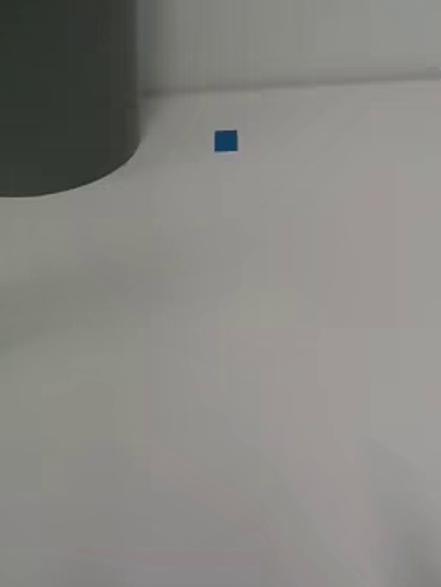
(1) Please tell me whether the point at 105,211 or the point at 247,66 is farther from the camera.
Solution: point at 247,66
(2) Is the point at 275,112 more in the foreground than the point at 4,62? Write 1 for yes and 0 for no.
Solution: 0
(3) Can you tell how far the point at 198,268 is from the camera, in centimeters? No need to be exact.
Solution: 42
